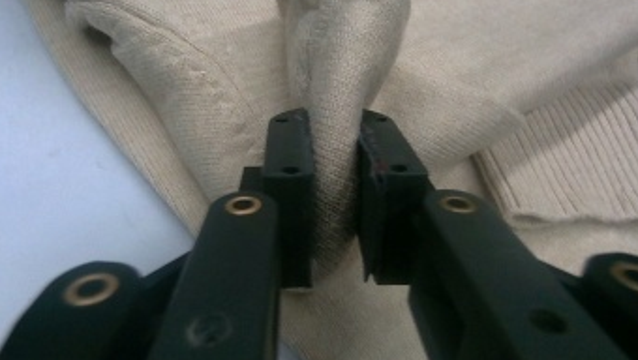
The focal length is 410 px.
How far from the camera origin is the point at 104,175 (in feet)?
0.384

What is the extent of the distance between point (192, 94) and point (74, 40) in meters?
0.068

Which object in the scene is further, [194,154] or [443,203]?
[194,154]

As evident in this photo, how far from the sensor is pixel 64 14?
0.142 metres

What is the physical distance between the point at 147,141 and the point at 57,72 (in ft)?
0.151

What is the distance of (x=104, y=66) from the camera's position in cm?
13.5

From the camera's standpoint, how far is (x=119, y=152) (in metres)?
0.122

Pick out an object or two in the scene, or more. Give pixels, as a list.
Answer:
- sweater (516, 59)

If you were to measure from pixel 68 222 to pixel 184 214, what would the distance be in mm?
32

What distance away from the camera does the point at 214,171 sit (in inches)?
4.09

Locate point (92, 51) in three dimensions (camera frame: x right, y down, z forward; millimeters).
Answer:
(-79, -45, 137)

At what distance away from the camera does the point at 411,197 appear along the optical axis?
0.264 ft

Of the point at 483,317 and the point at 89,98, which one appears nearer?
the point at 483,317

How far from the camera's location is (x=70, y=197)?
11.3 cm

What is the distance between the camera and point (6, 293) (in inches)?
3.83

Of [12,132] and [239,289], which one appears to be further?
[12,132]

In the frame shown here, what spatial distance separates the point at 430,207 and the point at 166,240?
2.84 inches

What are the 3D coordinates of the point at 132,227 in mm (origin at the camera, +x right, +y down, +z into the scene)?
(-51, 13, 111)
